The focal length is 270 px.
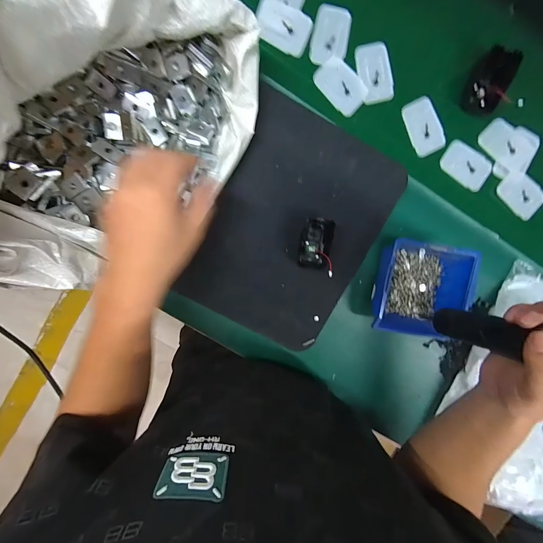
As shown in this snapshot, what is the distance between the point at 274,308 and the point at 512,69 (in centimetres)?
42.7

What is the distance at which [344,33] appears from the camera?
14.04 inches

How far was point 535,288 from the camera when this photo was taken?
384 millimetres

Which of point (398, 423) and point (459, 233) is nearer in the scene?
point (459, 233)

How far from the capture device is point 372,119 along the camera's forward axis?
37.5cm

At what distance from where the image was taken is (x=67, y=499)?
17.4 cm

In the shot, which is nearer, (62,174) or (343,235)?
(62,174)

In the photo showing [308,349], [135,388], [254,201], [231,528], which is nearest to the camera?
[231,528]

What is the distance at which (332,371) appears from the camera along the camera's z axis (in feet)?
1.38

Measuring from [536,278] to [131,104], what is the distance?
1.903ft

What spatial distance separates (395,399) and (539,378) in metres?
0.27

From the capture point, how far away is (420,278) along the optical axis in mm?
384

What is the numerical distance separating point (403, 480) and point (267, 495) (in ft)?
0.52

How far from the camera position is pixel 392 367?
44.1 centimetres

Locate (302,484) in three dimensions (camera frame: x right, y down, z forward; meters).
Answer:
(0.023, 0.157, 0.201)

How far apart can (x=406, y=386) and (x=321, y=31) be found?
0.53m

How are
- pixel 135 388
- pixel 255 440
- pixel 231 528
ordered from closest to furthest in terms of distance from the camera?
pixel 231 528 → pixel 255 440 → pixel 135 388

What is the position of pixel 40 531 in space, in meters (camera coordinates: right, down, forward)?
(-0.134, 0.151, 0.158)

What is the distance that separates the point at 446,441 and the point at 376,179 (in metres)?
0.33

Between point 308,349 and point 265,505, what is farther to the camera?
point 308,349

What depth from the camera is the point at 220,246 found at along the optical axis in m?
0.38

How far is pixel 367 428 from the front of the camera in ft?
1.06

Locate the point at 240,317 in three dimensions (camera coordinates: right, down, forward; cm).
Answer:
(-4.5, 6.6, 39.2)
